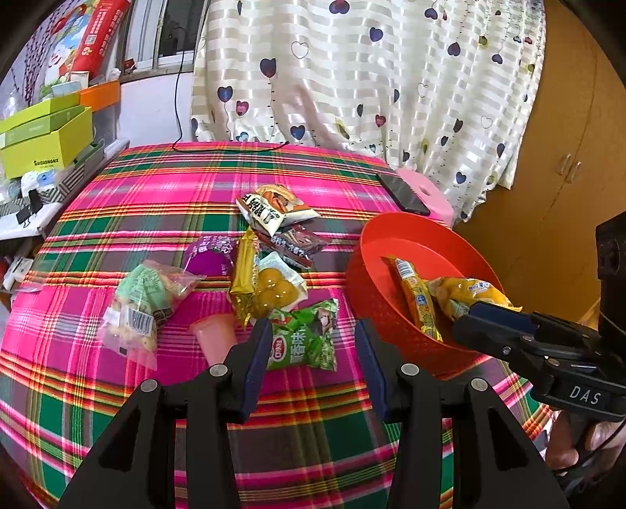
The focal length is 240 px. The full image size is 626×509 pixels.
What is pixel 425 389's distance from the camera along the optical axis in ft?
0.21

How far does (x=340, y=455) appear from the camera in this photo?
0.472 ft

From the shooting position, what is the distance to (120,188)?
0.32 m

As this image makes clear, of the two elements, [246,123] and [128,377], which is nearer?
[128,377]

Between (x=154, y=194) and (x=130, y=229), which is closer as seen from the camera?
(x=130, y=229)

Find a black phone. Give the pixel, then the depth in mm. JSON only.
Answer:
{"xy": [403, 194], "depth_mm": 490}

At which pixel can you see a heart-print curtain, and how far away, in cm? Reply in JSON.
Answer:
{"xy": [352, 71], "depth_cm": 52.9}

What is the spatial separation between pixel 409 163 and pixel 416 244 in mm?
596

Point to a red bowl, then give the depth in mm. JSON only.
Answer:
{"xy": [391, 329], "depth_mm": 199}

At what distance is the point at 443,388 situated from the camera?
0.07 meters

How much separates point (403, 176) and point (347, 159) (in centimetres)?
24.3

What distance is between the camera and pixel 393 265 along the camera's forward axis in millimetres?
291

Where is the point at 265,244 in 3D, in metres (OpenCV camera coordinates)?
(-0.051, -0.020, 0.263)

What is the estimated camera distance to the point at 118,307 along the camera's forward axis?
5.82 inches

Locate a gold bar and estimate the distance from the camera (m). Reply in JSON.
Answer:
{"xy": [245, 286], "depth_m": 0.183}

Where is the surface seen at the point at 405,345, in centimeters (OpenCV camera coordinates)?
(8.4, 7.4, 19.5)

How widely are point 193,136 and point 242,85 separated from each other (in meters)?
0.21

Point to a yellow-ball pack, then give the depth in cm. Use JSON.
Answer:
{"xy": [278, 286], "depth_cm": 23.1}

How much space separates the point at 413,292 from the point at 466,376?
121 millimetres

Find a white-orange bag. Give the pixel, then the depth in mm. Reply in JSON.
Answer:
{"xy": [274, 208], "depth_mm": 279}

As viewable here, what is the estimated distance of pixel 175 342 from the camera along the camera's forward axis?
183mm

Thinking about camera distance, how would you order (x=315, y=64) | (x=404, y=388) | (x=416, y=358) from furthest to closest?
(x=315, y=64)
(x=416, y=358)
(x=404, y=388)

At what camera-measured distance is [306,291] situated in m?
0.24
